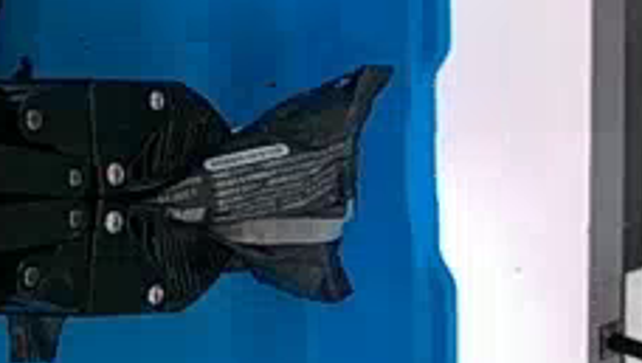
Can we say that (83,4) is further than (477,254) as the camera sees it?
No

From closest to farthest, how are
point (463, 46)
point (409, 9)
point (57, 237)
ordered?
point (57, 237) → point (409, 9) → point (463, 46)

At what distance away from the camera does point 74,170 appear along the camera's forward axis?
15.0 centimetres

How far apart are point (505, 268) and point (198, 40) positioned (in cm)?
21.0

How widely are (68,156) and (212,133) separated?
0.137ft

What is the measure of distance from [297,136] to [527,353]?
26.4 centimetres

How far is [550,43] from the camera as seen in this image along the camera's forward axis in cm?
34.8

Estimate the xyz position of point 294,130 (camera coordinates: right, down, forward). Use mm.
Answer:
(-6, -14, 168)

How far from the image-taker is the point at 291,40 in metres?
0.269

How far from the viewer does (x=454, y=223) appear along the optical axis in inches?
12.80

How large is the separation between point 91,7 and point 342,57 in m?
0.092

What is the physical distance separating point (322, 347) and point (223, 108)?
115mm

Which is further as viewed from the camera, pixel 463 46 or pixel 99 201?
pixel 463 46

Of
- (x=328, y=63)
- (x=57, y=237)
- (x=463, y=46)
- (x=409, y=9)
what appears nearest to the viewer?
(x=57, y=237)

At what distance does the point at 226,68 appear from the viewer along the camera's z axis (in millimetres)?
262

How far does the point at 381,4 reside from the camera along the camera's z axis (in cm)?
23.0

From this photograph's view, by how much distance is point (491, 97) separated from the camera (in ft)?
1.079

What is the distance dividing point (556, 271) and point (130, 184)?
0.289 metres

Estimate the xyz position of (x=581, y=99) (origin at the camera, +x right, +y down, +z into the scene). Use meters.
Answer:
(0.164, -0.052, 0.365)

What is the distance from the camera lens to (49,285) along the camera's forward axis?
0.486 ft

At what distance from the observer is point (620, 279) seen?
1607 mm

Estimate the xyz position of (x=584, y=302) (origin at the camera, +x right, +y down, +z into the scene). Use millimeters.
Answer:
(177, 82, 385)

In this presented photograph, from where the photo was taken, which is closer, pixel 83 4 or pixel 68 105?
pixel 68 105
